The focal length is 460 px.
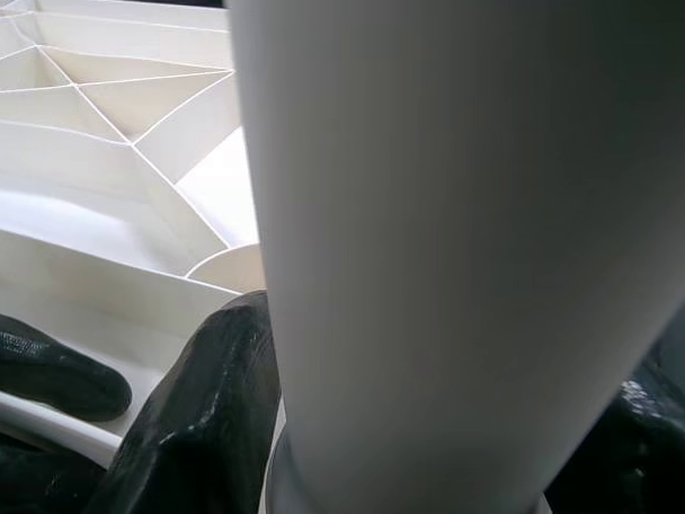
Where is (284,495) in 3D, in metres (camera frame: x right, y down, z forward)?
(-0.009, 0.037, 0.071)

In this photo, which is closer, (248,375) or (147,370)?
(248,375)

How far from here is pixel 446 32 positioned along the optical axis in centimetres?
3.8

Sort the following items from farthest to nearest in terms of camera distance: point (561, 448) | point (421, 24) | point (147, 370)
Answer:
point (147, 370) > point (561, 448) > point (421, 24)

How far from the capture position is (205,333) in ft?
0.238

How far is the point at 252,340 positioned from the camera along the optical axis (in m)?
0.070

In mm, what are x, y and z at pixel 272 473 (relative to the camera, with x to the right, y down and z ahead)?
(-11, 34, 73)

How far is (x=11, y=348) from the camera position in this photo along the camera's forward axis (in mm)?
133

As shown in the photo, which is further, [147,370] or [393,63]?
[147,370]

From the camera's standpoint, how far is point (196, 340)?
0.072 metres

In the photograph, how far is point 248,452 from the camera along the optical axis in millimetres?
63

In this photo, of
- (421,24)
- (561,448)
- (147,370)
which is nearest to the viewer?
(421,24)

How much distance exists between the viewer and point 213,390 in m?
0.061

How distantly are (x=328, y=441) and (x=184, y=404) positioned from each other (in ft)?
0.064

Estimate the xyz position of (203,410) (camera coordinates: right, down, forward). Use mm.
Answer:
(-18, 20, 59)

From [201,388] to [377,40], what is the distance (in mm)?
48

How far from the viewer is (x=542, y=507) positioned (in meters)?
0.063

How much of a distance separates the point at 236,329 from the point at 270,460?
21mm

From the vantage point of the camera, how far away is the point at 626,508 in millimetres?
57

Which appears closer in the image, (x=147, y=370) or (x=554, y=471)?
(x=554, y=471)

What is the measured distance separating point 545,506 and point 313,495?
0.106 ft

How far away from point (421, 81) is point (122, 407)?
0.466 ft

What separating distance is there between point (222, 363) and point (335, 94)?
1.60 inches
